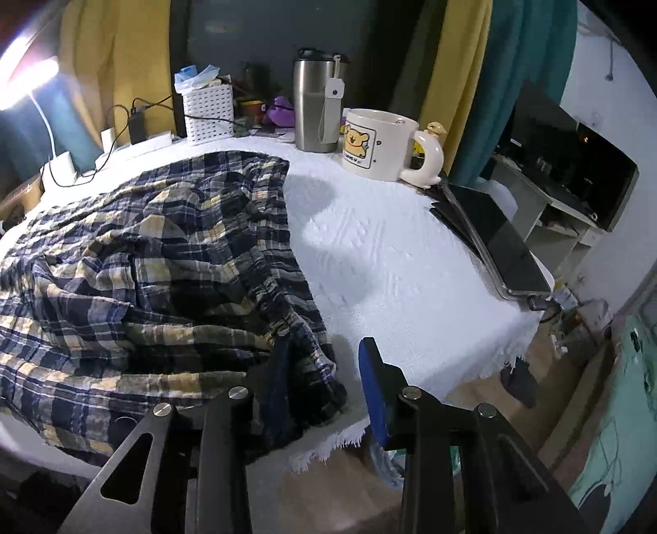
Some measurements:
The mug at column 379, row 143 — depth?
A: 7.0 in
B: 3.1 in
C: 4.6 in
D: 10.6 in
D: 10.6 in
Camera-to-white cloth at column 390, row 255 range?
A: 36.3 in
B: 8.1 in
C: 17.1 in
B: 8.1 in
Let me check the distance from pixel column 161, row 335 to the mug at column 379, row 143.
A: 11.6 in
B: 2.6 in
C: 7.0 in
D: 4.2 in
A: 11.6 in
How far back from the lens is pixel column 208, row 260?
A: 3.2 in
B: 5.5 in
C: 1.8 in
B: 5.5 in
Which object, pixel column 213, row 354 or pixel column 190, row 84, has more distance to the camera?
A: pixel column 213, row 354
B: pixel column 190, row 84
B: pixel column 190, row 84
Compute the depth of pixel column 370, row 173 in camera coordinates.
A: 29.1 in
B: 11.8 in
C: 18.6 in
B: 11.8 in
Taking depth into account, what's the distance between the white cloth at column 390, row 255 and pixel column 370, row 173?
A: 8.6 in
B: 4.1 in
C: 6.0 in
C: 6.0 in
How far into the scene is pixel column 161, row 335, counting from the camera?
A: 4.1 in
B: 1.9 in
A: 4.1 in
